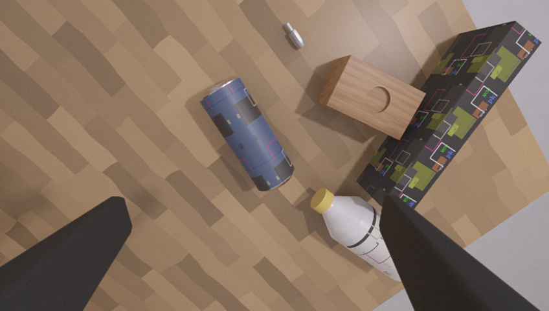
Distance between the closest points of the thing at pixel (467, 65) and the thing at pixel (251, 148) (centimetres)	9
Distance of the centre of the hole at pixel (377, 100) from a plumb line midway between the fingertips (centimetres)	14
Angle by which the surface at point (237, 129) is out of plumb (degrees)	83
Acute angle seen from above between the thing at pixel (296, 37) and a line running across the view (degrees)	53
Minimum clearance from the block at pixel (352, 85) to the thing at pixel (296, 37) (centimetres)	4
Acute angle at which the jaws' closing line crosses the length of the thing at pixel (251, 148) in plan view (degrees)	60
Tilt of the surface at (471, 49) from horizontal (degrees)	90
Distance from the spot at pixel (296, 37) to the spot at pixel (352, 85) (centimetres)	9
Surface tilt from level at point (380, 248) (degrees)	0
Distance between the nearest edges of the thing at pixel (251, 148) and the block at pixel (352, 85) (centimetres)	6
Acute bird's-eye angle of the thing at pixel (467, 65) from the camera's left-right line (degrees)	59
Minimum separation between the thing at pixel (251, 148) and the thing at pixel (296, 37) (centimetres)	8
